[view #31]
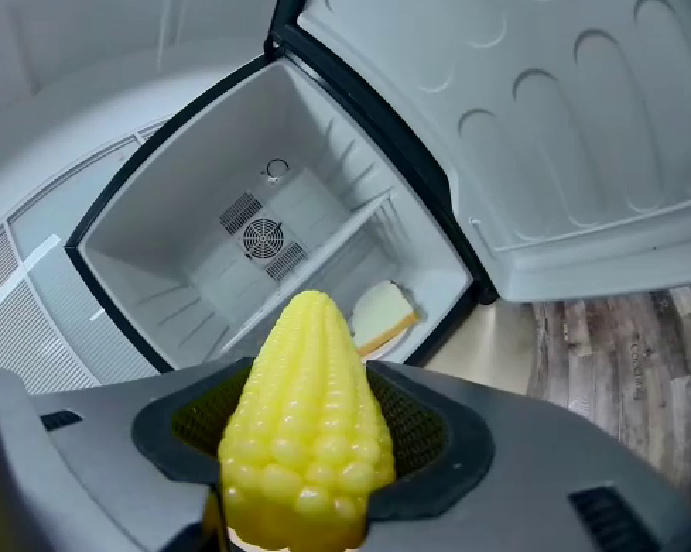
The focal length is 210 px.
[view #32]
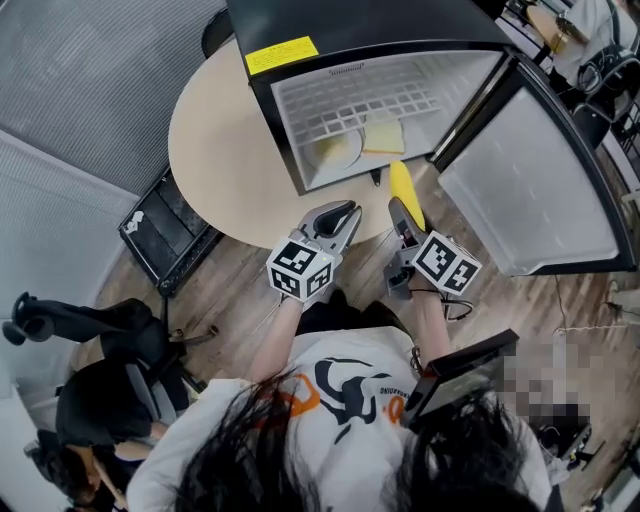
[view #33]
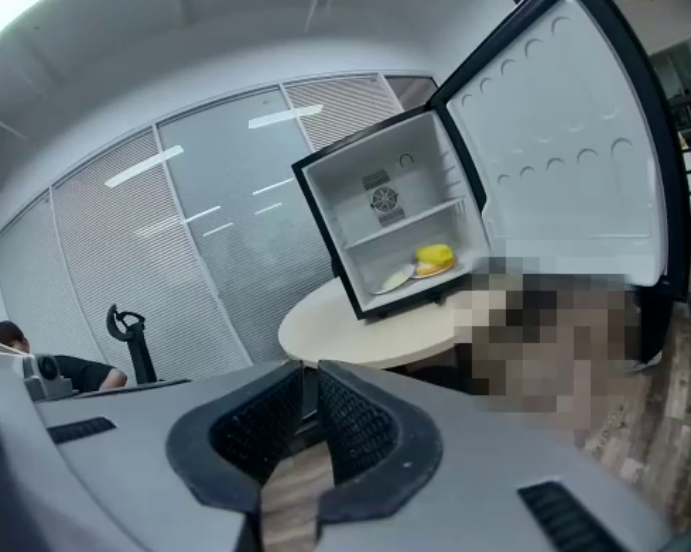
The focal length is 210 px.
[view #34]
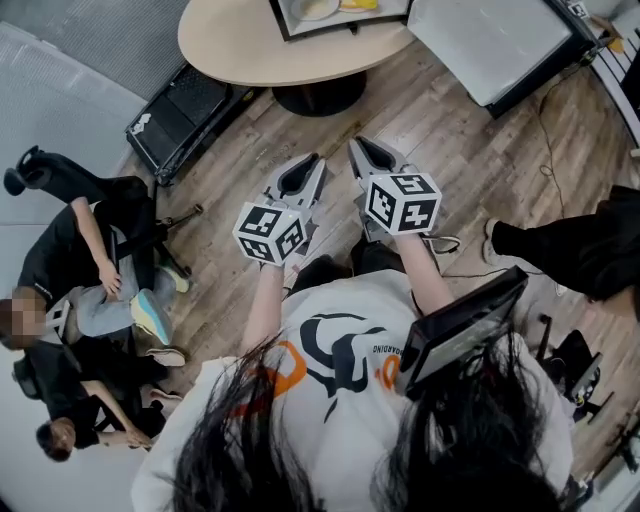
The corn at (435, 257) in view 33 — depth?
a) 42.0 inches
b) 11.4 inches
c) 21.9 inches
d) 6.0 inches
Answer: c)
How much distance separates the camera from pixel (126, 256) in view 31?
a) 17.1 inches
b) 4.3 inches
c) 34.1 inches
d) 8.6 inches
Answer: d)
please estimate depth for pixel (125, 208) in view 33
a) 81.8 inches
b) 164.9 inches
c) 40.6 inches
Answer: c)
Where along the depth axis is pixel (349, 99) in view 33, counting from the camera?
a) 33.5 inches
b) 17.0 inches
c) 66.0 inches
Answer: c)
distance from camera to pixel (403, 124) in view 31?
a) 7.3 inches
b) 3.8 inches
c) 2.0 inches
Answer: a)
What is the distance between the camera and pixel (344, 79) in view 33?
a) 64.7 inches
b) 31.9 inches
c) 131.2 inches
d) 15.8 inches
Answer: a)
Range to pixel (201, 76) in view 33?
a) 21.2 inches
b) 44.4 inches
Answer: b)
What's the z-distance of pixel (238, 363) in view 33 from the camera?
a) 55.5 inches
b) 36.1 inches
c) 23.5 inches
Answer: a)
